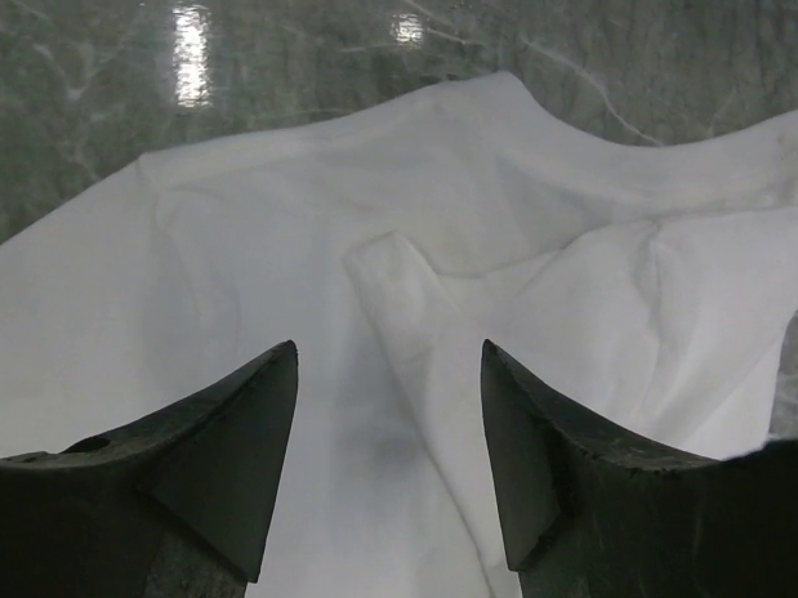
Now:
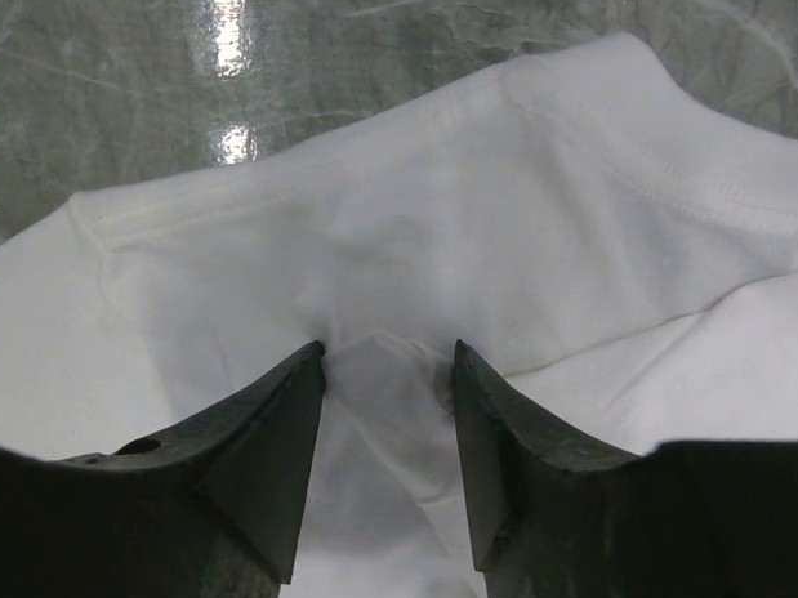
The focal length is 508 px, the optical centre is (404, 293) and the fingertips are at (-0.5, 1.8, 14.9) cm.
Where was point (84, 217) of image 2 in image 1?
[149, 167]
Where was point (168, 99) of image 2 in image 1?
[222, 95]
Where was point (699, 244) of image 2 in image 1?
[557, 203]
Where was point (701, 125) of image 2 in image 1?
[555, 130]
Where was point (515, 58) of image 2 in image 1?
[441, 82]
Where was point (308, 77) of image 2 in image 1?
[314, 87]
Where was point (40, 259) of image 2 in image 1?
[116, 197]
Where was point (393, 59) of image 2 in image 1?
[368, 79]
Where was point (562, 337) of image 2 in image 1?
[475, 259]
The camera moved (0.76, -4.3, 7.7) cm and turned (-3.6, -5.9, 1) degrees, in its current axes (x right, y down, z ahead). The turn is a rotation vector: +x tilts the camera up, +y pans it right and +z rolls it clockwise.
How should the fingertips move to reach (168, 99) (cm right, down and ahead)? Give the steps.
Same point in image 1: (222, 95)
Lens distortion: small
With the camera's turn undone = (222, 95) rotated by (3.6, 5.9, -1) degrees = (272, 67)
Shift in x = 272 - 168 = 104 px
Pixels from centre = 272 - 404 = -132 px
Depth = (focal length × move right - pixels from centre × move ahead) / shift = (508 × 0.76 - (-132) × 7.7) / 104 = (386.08 - (-1016.4)) / 104 = 1402.48 / 104 = 13.5 cm
Right of the camera = (x - centre x) × depth / focal length = (168 - 404) × 13.5 / 508 = -6.3 cm
Down from the camera = (y - centre y) × depth / focal length = (99 - 293) × 13.5 / 508 = -5.2 cm
From the fingertips = (right, down, depth) - fingertips = (-6.3, -5.2, 13.5) - (-0.5, 1.8, 14.9) = (-5.8, -7.0, -1.4) cm
Would closing now pinch that exact spot? no
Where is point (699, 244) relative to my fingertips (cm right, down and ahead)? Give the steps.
Same point in image 1: (557, 203)
Lens distortion: small
With the camera's turn undone = (557, 203) rotated by (3.6, 5.9, -1) degrees = (617, 162)
Shift in x = 617 - 699 = -82 px
Pixels from centre = 617 - 404 = 213 px
Depth = (focal length × move right - pixels from centre × move ahead) / shift = (508 × 0.76 - 213 × 7.7) / (-82) = (386.08 - 1640.1) / (-82) = -1254.02 / (-82) = 15.3 cm
Right of the camera = (x - centre x) × depth / focal length = (699 - 404) × 15.3 / 508 = 8.9 cm
Down from the camera = (y - centre y) × depth / focal length = (244 - 293) × 15.3 / 508 = -1.5 cm
From the fingertips = (right, down, depth) - fingertips = (8.9, -1.5, 15.3) - (-0.5, 1.8, 14.9) = (9.4, -3.3, 0.4) cm
Would closing now pinch that exact spot? no
